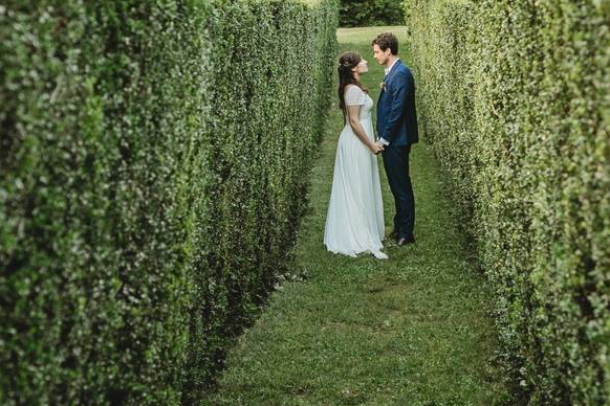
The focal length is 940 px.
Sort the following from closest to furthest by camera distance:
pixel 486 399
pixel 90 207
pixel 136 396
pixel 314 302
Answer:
pixel 90 207, pixel 136 396, pixel 486 399, pixel 314 302

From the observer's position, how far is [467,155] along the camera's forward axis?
10.8 meters

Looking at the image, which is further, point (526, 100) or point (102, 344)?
point (526, 100)

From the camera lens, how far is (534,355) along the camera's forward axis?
631 centimetres

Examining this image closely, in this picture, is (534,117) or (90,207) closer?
(90,207)

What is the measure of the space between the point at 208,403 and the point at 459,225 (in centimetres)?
581

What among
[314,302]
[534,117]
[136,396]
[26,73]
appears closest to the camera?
[26,73]

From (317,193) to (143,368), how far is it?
10.3 metres

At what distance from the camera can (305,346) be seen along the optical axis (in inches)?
329

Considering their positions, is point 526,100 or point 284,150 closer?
point 526,100

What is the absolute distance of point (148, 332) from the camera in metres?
5.01

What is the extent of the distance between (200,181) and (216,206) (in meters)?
1.06

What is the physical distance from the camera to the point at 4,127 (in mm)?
3226

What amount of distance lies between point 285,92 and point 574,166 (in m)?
6.59

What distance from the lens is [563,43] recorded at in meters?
4.96

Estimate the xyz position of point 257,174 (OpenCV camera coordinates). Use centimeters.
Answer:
(-46, -28, 921)

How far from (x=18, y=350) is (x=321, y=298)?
259 inches

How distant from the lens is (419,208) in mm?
13800

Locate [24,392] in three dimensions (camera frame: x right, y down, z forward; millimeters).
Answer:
(-1012, 689, 3451)

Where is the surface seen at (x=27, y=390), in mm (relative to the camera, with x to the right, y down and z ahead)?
(-1002, 682, 3454)

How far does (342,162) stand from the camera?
38.6 feet

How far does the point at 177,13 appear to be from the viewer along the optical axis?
5449 millimetres

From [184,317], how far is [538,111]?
8.44ft
